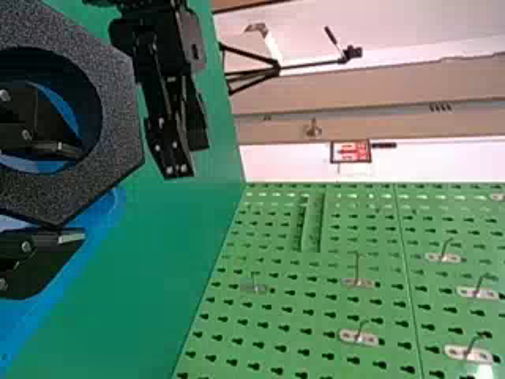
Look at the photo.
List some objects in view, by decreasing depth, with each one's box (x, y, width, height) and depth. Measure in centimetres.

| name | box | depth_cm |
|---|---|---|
| red framed sign | [330, 141, 42, 23] | 155.6 |
| metal pegboard hook | [240, 272, 28, 22] | 89.4 |
| metal pegboard hook | [342, 251, 34, 36] | 83.9 |
| metal pegboard hook | [456, 273, 44, 27] | 76.2 |

